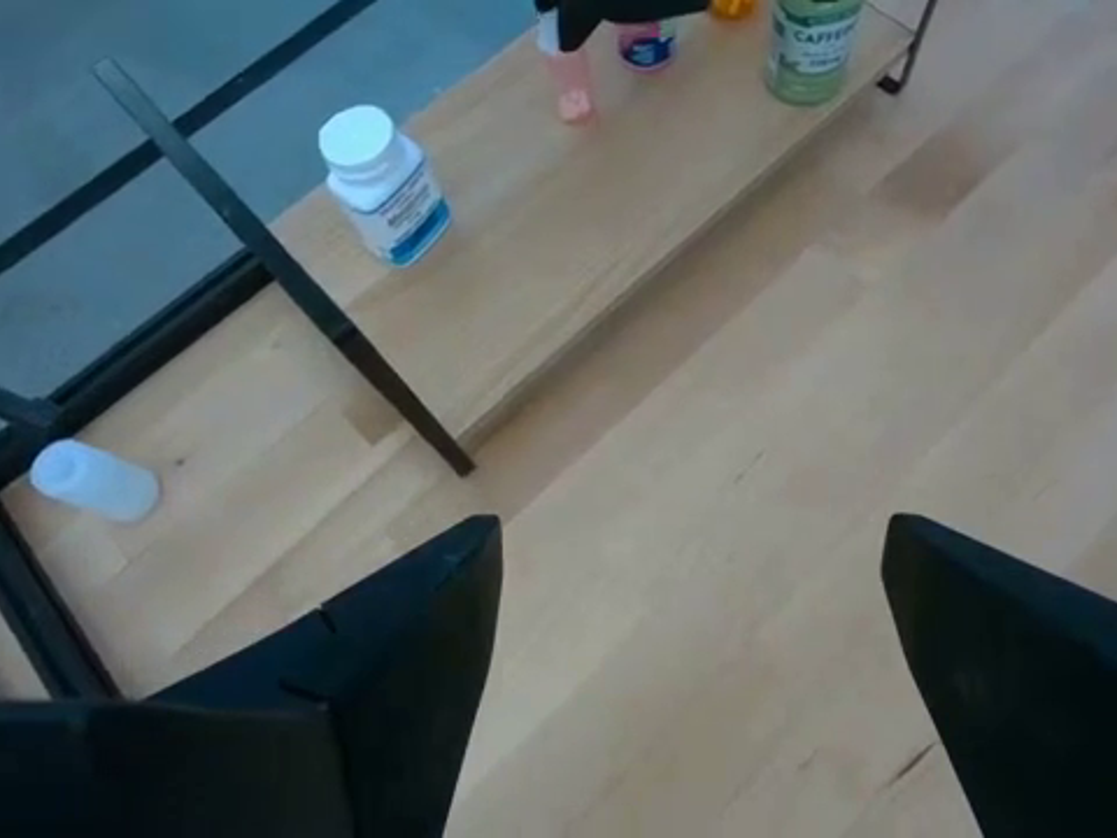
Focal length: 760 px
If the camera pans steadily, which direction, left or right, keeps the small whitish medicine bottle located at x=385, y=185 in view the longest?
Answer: left
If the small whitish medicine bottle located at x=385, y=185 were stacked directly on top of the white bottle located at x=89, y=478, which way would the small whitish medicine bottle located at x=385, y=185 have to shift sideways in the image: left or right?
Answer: left
